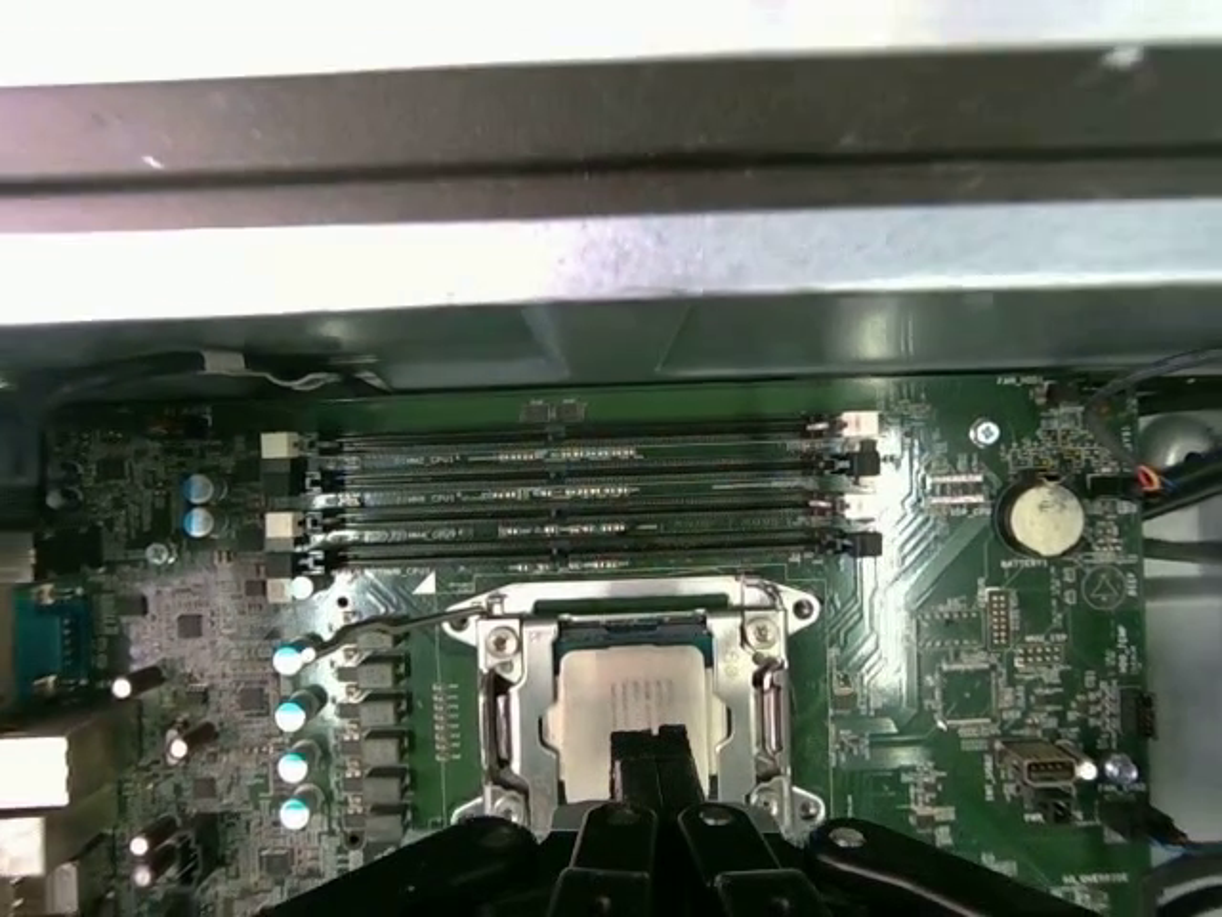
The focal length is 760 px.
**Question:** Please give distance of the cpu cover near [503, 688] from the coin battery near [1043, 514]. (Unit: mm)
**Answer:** 153

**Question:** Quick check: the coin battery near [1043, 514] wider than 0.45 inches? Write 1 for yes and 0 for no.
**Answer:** 1

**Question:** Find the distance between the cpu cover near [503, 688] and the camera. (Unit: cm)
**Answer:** 20.5

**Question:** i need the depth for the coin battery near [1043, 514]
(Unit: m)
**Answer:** 0.202

